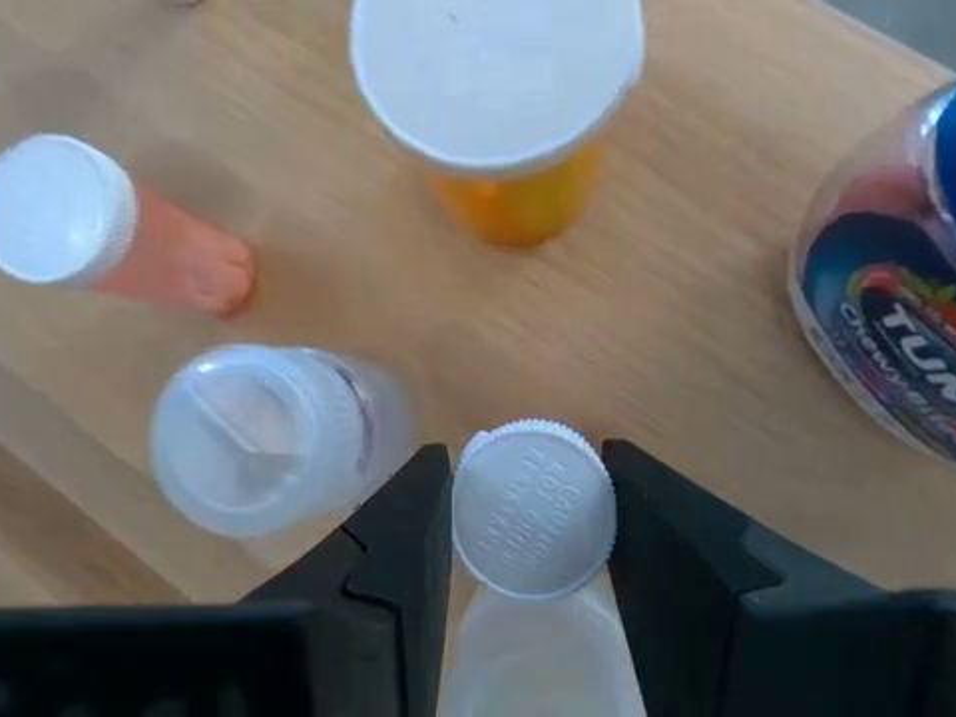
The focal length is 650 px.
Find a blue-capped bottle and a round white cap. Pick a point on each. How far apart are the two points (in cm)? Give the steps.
Blue-capped bottle: at (941, 277), depth ~ 9.3 cm
Round white cap: at (498, 78), depth ~ 9.9 cm
Gap in the image plane ~ 7.1 cm
Depth gap = 9.9 - 9.3 = 0.6 cm
Total distance = sqrt(gap in the image plane**2 + depth gap**2) = sqrt(7.1**2 + 0.6**2) = 7.1 cm
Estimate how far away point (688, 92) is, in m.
0.160
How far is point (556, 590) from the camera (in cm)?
9.3
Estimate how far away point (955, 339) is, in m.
0.097
